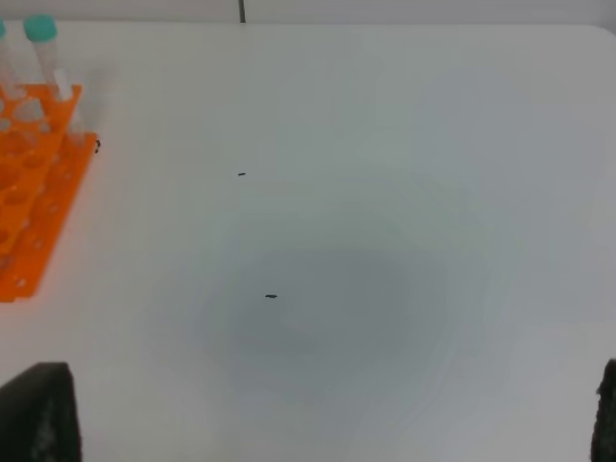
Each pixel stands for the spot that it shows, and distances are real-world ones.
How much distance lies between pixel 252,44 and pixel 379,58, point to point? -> 0.119 m
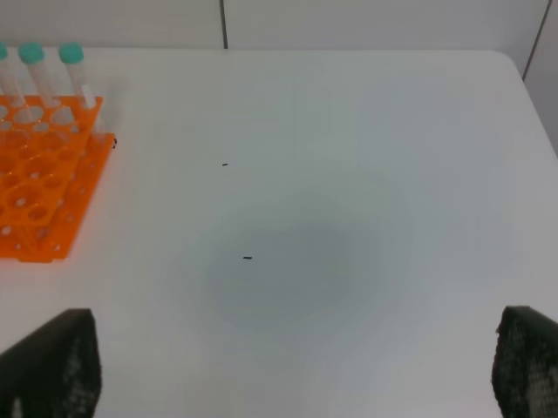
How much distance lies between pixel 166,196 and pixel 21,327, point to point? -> 0.166 m
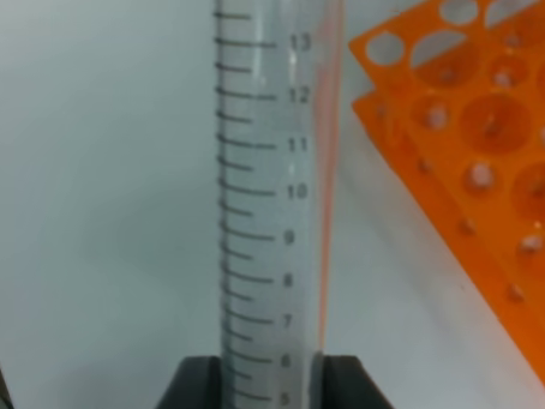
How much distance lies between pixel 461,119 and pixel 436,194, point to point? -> 0.038 m
